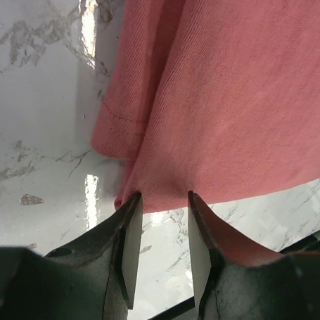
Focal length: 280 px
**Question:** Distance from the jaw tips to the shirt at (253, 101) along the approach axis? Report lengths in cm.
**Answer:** 3.2 cm in the pointing direction.

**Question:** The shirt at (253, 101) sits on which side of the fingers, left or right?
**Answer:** For the shirt at (253, 101), it's right.

